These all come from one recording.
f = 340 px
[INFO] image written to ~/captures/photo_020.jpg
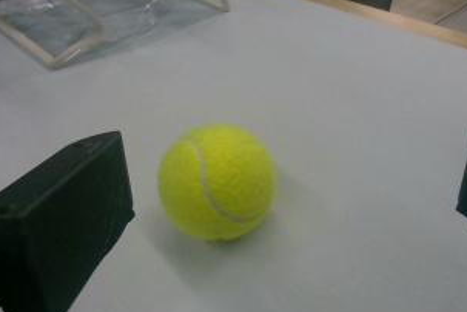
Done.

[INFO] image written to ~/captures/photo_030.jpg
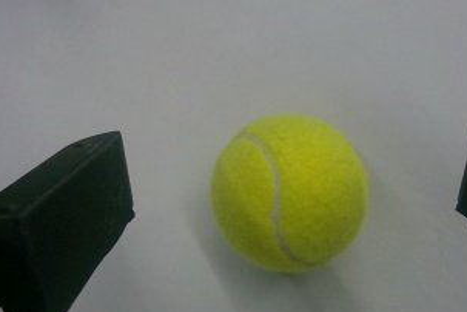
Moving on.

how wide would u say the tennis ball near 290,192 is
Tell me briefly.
The span of the tennis ball near 290,192 from edge to edge is 2.4 inches.
